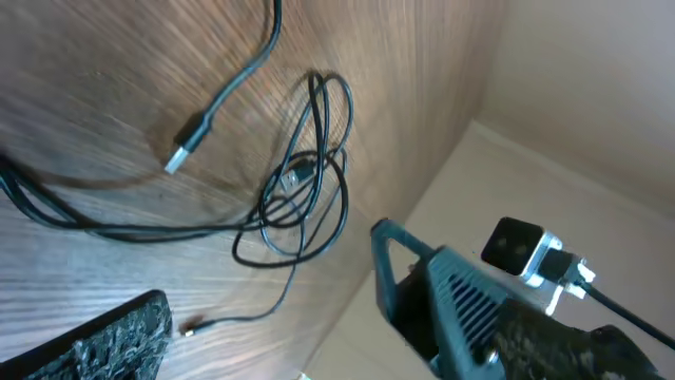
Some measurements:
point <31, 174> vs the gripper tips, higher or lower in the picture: higher
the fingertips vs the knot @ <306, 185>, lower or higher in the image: lower
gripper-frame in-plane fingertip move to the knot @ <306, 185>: left by 2.7 cm and down by 5.4 cm
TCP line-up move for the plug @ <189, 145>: left by 7.2 cm and up by 1.9 cm
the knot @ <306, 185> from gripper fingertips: 20.7 cm
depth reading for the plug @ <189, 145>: 16.6 cm
